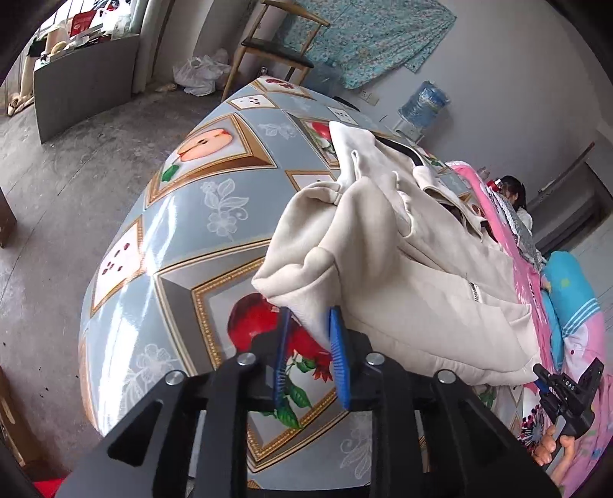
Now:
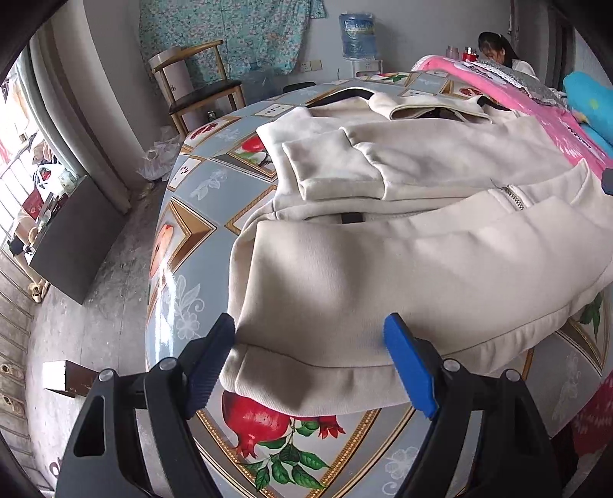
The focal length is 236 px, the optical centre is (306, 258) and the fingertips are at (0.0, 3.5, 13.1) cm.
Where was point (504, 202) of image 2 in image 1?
[469, 291]
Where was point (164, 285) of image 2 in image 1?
[207, 176]
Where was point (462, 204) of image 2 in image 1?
[444, 274]
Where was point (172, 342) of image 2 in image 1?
[197, 229]
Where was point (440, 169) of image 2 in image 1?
[438, 245]
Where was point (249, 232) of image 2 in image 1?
[317, 191]
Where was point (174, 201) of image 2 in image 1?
[238, 117]
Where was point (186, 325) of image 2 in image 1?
[221, 222]
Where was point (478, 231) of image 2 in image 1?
[448, 295]
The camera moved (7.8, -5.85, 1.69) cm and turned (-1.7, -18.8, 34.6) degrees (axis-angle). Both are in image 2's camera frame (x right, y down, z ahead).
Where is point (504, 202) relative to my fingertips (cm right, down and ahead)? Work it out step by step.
In image 1: (469, 291)
Lens distortion: large, but it has little effect on this depth
Without the rotation = (469, 291) rotated by (1.7, 18.8, -34.6) degrees = (602, 131)
Disparity in x = 602 - 504 = 98 px
Pixels from centre = 602 - 306 = 296 px
Depth = (focal length · move right - pixels from centre · move ahead) / disparity = (236 · 7.8 - 296 · 1.69) / 98 = (1840.8 - 500.24) / 98 = 1340.56 / 98 = 13.7 cm
Right of the camera ≈ 16.1 cm
Down from the camera ≈ -4.6 cm
Offset = (right, down, depth) - fingertips = (16.1, -4.6, 13.7) - (0.0, 3.5, 13.1) = (16.1, -8.1, 0.6) cm
Between the fingers? no
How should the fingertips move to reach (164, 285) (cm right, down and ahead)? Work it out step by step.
In image 1: (207, 176)
Lens distortion: too large to triangulate
Depth by eye ≈ 18.9 cm
Right of the camera ≈ -13.1 cm
Down from the camera ≈ 2.6 cm
Offset = (right, down, depth) - fingertips = (-13.1, 2.6, 18.9) - (0.0, 3.5, 13.1) = (-13.1, -0.9, 5.8) cm
Between the fingers? no
